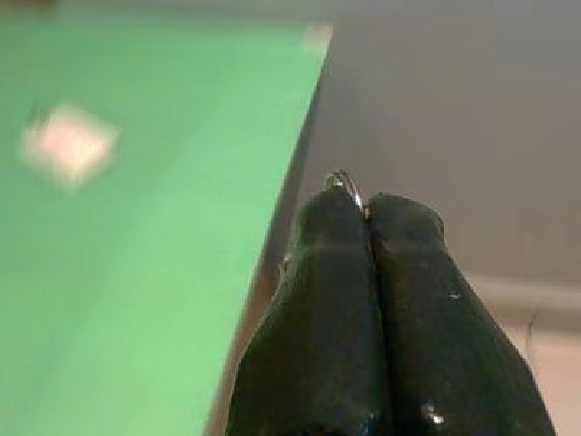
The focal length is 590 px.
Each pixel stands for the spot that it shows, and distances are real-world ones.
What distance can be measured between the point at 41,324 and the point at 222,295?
4.61 inches

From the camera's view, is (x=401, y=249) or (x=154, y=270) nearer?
(x=401, y=249)

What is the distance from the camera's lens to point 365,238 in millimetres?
81

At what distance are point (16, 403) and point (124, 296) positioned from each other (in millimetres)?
87

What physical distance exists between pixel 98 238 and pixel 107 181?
0.058m

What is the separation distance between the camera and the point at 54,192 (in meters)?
0.466

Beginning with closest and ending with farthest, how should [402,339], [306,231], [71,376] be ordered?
[402,339]
[306,231]
[71,376]

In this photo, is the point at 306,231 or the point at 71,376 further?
the point at 71,376

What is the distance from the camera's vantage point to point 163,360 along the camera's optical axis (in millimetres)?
372

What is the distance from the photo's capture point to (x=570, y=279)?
2.883 feet

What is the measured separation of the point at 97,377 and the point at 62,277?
3.29 inches

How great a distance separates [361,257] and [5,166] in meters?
0.481

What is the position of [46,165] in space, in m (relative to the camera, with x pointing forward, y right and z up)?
(0.486, -0.198, 0.043)

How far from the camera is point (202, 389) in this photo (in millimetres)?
359

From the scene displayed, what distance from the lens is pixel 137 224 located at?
0.444 m

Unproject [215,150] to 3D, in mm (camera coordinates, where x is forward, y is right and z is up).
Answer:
(496, -62, 57)

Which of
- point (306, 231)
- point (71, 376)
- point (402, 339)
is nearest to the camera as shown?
point (402, 339)

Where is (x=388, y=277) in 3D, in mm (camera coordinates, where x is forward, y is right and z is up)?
(72, 12, -7)

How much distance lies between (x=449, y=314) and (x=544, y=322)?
96.2 centimetres

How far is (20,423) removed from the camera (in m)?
0.350

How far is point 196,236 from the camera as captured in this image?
436 millimetres

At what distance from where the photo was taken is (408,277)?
70mm
